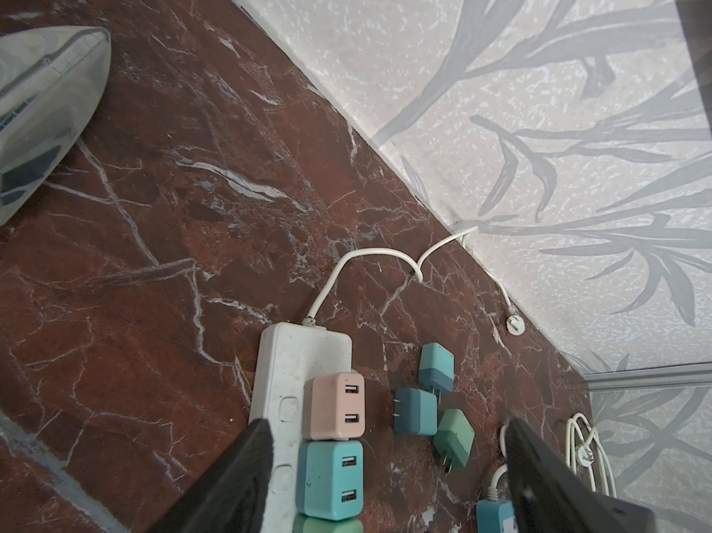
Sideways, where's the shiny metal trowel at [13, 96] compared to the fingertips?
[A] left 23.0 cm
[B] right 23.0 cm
[A] left 23.0 cm
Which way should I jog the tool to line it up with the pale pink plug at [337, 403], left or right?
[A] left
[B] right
[A] left
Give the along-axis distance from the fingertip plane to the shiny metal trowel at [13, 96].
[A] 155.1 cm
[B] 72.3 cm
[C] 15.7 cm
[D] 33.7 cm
[C] 15.7 cm
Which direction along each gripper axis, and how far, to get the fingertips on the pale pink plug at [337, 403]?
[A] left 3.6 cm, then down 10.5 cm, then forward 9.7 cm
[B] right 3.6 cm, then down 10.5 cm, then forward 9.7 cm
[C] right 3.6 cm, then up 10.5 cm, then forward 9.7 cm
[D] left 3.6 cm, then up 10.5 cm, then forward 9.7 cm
[A] left 3.6 cm, then down 10.5 cm, then forward 9.7 cm
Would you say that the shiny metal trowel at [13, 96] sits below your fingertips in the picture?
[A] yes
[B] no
[B] no
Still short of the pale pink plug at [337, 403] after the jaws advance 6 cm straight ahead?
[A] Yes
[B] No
[A] Yes
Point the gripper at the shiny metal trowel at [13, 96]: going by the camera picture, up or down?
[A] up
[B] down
[A] up
